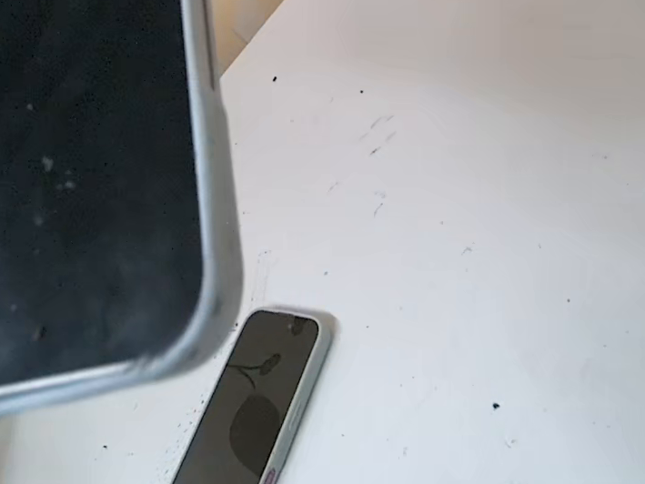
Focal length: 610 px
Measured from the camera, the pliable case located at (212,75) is 0.101 meters away.
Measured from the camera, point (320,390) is 0.373 meters away.
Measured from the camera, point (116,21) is 0.105 meters away.
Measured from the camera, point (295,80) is 0.601 meters away.
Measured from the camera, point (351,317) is 0.391 meters away.
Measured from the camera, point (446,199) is 0.400 meters away.
